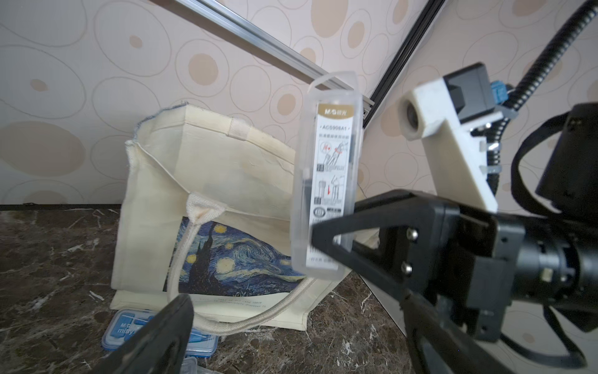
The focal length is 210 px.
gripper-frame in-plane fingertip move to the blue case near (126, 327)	10.0 in to the left, 9.0 in down.
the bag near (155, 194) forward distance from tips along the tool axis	5.7 in.
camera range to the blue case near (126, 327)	12.3 in.
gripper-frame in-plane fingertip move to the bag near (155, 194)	6.3 in to the left, 1.0 in down.
